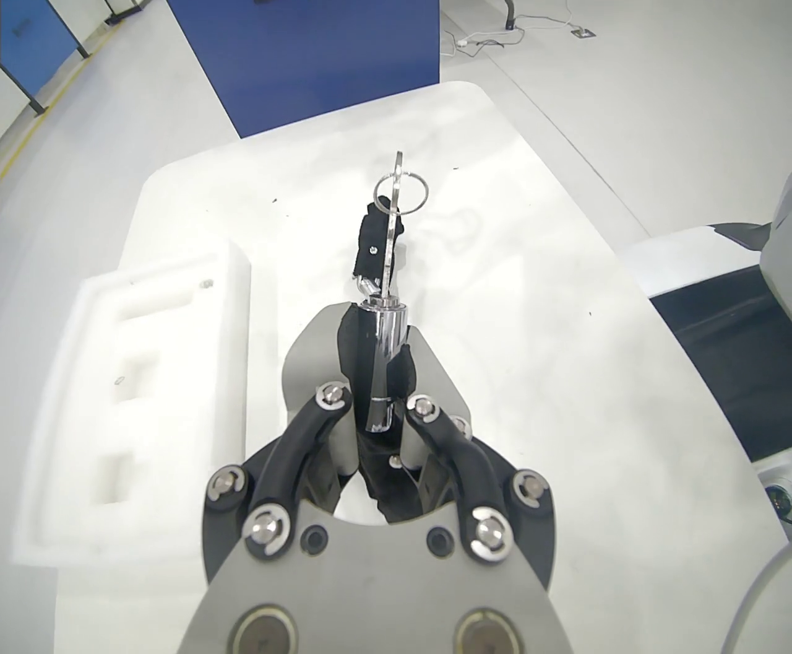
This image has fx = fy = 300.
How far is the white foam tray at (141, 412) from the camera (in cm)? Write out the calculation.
Real size ≈ 29.2 cm
Opposite edges: (117, 561), (170, 261)
Apparent size = √((170 − 117)² + (561 − 261)²) = 305 px
Distance = focal length × real size / apparent size = 300 × 29.2 / 305 = 28.7 cm
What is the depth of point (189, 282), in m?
0.327
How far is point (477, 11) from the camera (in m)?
1.961
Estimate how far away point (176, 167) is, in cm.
50.0
